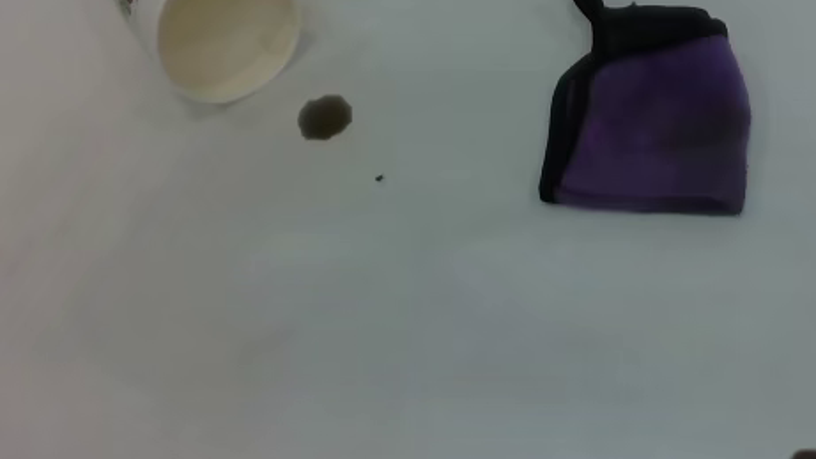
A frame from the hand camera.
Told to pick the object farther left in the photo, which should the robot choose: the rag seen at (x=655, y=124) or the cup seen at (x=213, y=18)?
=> the cup
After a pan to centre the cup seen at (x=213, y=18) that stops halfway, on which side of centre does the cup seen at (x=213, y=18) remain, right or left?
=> left
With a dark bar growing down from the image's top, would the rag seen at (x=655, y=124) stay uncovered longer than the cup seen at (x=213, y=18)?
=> yes
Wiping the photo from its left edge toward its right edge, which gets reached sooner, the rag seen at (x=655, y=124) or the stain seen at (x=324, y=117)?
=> the stain
